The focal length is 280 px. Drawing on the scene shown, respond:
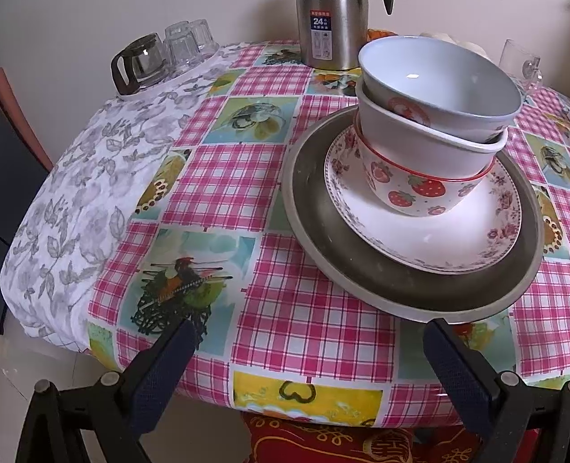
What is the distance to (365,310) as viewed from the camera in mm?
208

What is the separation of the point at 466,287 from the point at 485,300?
0.017 metres

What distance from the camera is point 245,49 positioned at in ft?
1.751

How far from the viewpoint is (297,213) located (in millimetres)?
197

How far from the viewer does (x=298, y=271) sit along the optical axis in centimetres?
23.9

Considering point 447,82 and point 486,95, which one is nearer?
point 486,95

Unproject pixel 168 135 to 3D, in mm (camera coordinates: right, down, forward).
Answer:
(-182, -147, 382)

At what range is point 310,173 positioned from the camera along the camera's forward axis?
22.3 centimetres

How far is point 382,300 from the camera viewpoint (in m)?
0.155

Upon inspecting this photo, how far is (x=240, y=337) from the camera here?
20.5cm

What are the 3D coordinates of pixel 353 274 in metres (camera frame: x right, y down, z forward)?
(0.043, 0.027, 0.169)

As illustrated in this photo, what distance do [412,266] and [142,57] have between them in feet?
2.132

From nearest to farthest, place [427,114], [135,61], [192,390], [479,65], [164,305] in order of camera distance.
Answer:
[427,114], [479,65], [192,390], [164,305], [135,61]

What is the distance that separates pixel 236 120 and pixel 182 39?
29.2 centimetres

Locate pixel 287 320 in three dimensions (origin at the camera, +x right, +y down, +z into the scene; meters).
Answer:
(0.001, 0.070, 0.209)

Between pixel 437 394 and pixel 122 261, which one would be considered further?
pixel 122 261

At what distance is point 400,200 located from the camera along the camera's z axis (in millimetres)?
189

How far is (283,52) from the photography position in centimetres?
50.6

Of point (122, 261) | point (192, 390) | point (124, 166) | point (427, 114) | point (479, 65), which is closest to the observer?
point (427, 114)

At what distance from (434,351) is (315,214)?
13.1 cm

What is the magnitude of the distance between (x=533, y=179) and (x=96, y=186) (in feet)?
2.088

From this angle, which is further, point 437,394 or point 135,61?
point 135,61

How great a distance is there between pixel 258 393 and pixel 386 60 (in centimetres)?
26.9
